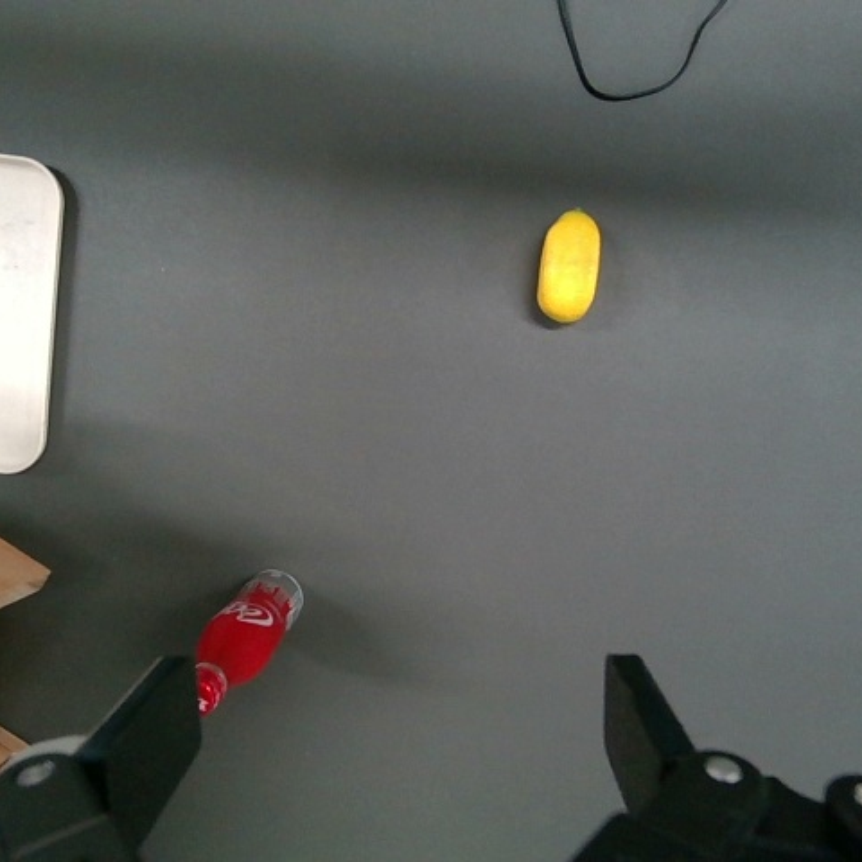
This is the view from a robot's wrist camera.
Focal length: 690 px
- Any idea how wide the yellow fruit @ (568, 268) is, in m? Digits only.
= 0.048
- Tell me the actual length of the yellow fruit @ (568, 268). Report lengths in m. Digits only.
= 0.092
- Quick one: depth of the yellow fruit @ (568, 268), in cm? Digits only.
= 53.9
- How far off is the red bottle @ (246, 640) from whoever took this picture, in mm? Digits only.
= 494
